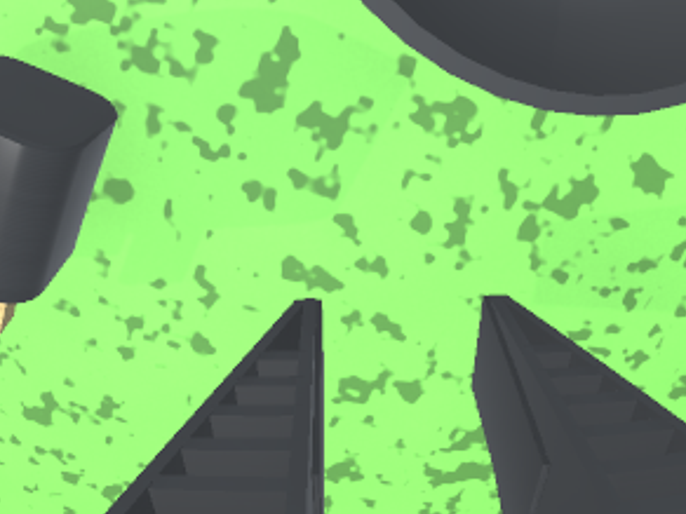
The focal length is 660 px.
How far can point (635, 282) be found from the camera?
4.66 inches

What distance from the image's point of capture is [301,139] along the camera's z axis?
0.11 m

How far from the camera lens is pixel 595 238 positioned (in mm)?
114

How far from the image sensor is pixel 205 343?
0.12 m

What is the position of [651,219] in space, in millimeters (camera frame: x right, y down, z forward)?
(57, -7, 112)

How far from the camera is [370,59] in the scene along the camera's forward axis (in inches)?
3.95

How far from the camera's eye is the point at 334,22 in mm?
97

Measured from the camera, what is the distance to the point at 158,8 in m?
0.10

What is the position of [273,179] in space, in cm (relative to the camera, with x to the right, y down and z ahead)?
(-1.2, -1.3, 11.0)

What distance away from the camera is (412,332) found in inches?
4.87

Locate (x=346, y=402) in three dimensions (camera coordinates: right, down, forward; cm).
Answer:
(0.1, 3.0, 13.2)

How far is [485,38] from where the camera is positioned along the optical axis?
0.281ft
